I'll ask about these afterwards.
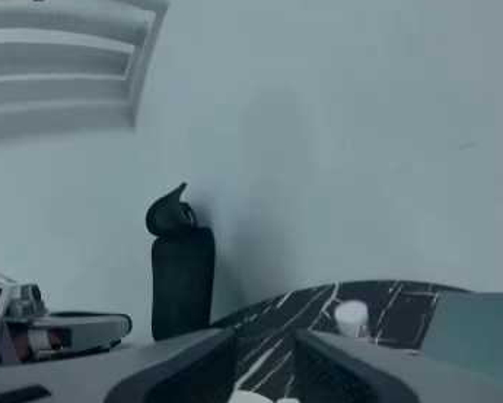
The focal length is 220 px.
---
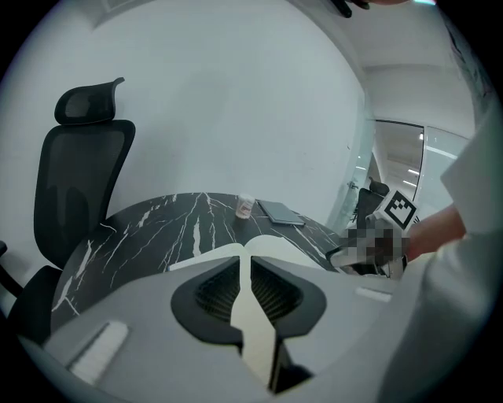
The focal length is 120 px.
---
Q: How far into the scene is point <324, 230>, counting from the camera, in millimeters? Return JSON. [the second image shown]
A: {"answer_mm": 465}
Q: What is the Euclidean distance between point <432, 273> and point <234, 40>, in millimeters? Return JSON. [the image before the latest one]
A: {"answer_mm": 931}
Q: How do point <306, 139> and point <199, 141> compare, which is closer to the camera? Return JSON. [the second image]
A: {"answer": "point <199, 141>"}
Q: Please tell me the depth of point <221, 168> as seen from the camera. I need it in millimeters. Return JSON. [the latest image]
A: {"answer_mm": 589}
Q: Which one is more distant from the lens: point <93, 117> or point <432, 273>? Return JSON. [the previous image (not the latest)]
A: {"answer": "point <93, 117>"}
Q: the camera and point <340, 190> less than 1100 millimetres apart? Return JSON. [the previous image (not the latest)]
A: {"answer": true}
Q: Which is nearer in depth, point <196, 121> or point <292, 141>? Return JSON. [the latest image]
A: {"answer": "point <196, 121>"}
